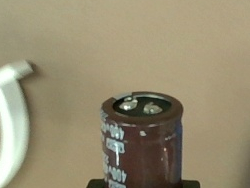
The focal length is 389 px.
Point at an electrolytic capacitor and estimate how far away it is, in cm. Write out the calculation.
Location: (139, 175)
Edges: (104, 181), (181, 181)
Size in pixels = 181 - 104 = 77 px
Real size: about 2.8 cm
Distance = focal length * real size / size in pixels = 389 * 2.8 / 77 = 14.1 cm
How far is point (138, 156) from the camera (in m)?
0.130
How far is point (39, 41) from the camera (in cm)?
31.0
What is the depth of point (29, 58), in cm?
31.4
